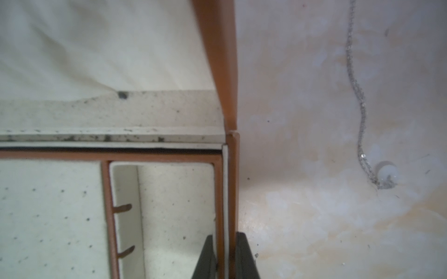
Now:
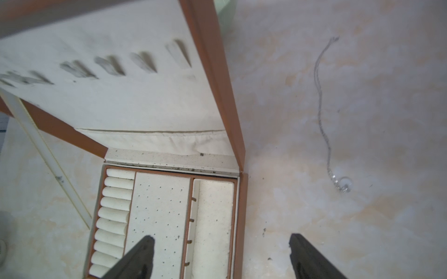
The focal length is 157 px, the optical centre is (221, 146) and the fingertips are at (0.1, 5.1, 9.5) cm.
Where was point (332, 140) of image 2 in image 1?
[367, 96]
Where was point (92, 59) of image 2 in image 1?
out of view
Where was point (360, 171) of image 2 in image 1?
[411, 150]
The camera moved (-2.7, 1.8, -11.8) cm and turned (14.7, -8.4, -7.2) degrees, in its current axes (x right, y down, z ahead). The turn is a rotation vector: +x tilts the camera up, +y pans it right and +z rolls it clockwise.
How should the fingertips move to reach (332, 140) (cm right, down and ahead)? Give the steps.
In image 1: (367, 96)
Lens distortion: small
Corrected for the turn = (367, 96) rotated by (-14.7, 8.4, 7.2) degrees = (414, 155)
Shift in x = 414 - 332 = 82 px
Pixels from centre = 414 - 221 = 193 px
Depth = (focal length * move right - pixels from centre * move ahead) / shift = (157 * (-2.7) - 193 * (-11.8)) / 82 = (-423.9 - (-2277.4)) / 82 = 1853.5 / 82 = 22.6 cm
Right of the camera = (x - centre x) * depth / focal length = (332 - 221) * 22.6 / 157 = 16.0 cm
Down from the camera = (y - centre y) * depth / focal length = (140 - 146) * 22.6 / 157 = -0.9 cm
Offset = (right, down, depth) - fingertips = (16.0, -0.9, 22.6) - (0.1, 5.1, 9.5) = (15.9, -6.0, 13.1) cm
Would the fingertips close on that exact spot? no
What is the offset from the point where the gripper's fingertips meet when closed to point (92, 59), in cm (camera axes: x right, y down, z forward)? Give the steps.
In image 1: out of view, so can't triangulate
Estimated depth ≈ 9.5 cm
Right of the camera ≈ -7.8 cm
Down from the camera ≈ -4.9 cm
Offset = (right, down, depth) - fingertips = (-7.8, -4.9, 9.5) - (0.1, 5.1, 9.5) = (-7.9, -10.0, 0.0) cm
Would the fingertips close on that exact spot? no
